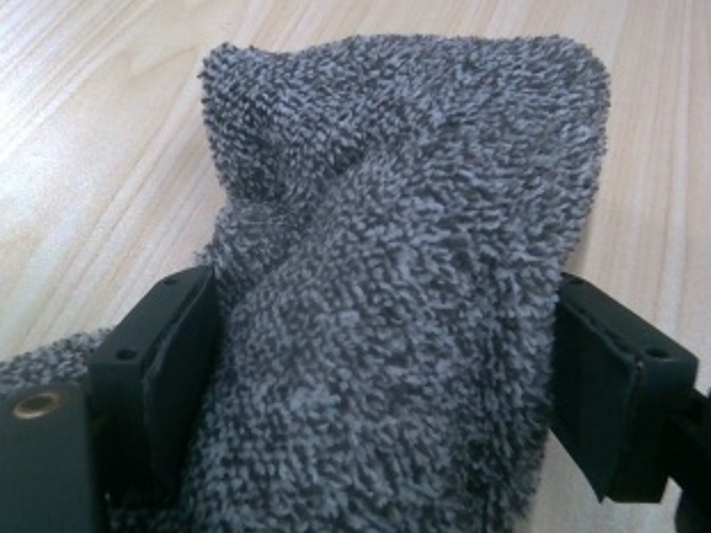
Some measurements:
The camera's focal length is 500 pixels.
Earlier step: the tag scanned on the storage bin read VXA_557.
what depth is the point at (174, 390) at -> 0.070 metres
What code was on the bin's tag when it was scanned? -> VXA_557
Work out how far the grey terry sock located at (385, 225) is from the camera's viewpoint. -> 0.077 metres
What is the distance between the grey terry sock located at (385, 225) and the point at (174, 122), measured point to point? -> 0.103 metres
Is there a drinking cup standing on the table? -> No, there is no cup in view.
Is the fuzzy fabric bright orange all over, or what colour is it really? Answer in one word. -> Grey
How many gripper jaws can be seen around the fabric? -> Two jaws
